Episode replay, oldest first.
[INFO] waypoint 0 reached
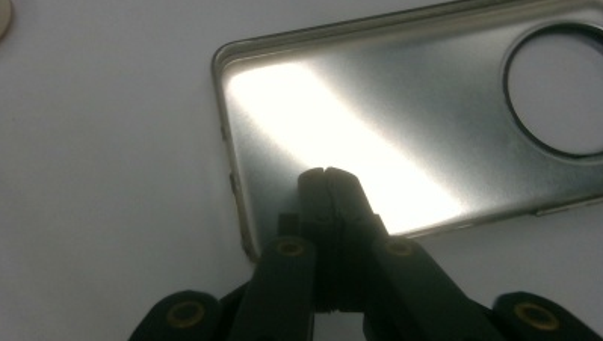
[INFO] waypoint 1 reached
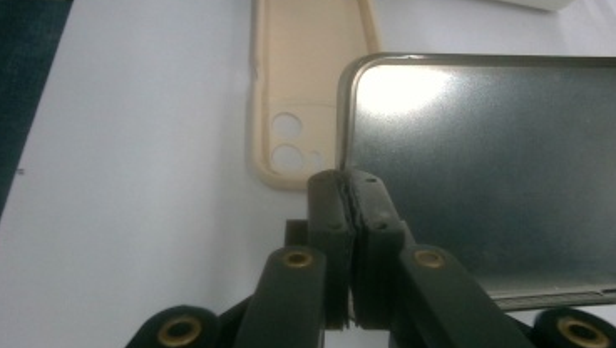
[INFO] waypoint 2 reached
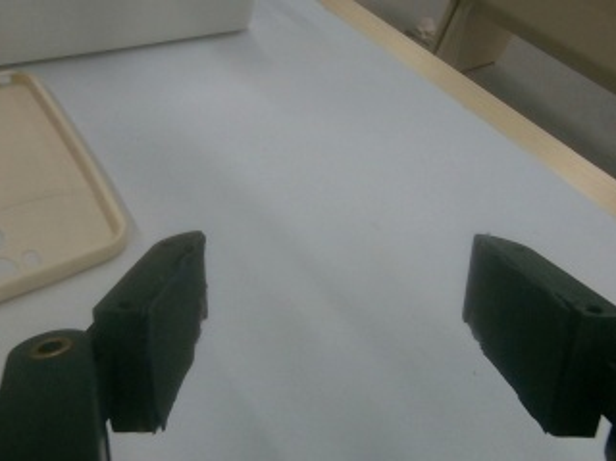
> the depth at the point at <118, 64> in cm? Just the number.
31.8
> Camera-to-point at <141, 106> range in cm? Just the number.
29.3
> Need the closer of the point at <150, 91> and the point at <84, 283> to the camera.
point at <84, 283>
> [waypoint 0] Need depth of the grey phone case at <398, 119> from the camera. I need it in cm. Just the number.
12.5
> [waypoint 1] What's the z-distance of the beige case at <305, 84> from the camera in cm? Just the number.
22.6
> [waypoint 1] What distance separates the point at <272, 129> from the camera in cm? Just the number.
20.6
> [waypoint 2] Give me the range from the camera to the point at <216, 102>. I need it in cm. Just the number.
31.4
